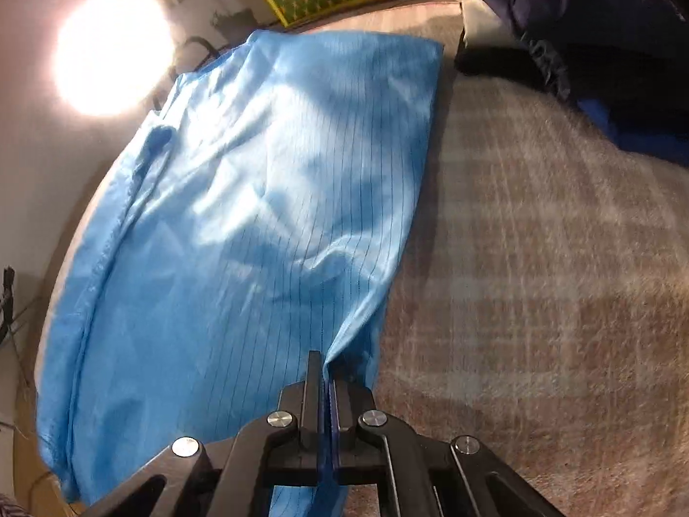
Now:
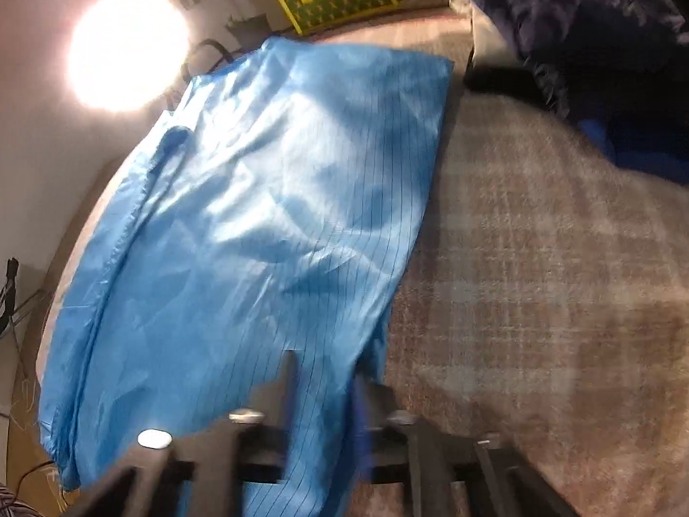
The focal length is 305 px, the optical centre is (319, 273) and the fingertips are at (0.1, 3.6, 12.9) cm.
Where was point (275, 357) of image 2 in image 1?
[270, 366]
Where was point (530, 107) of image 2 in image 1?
[527, 89]
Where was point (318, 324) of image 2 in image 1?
[306, 331]
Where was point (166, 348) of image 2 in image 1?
[154, 355]
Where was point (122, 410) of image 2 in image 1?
[114, 421]
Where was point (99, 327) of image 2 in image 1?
[90, 335]
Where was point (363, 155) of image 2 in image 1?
[349, 144]
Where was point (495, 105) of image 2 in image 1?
[490, 88]
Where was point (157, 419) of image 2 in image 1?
[148, 429]
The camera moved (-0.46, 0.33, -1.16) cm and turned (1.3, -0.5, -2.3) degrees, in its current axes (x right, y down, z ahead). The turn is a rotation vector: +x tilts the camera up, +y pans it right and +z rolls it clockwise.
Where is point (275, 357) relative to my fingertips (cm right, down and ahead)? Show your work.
Same point in image 1: (270, 366)
Lens distortion: too large to triangulate
Depth ≈ 14.0 cm
Right of the camera ≈ -2.1 cm
Down from the camera ≈ 4.0 cm
Offset = (right, down, depth) − fingertips = (-2.1, 4.0, 14.0) − (0.1, 3.6, 12.9) = (-2.2, 0.4, 1.1) cm
If I closed now, would that point be between the fingertips? maybe
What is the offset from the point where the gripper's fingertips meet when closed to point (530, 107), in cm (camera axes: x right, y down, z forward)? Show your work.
Same point in image 1: (527, 89)
Lens distortion: too large to triangulate
Depth ≈ 15.6 cm
Right of the camera ≈ 15.3 cm
Down from the camera ≈ -12.0 cm
Offset = (right, down, depth) − fingertips = (15.3, -12.0, 15.6) − (0.1, 3.6, 12.9) = (15.2, -15.6, 2.7) cm
If I closed now, would that point be between the fingertips? no
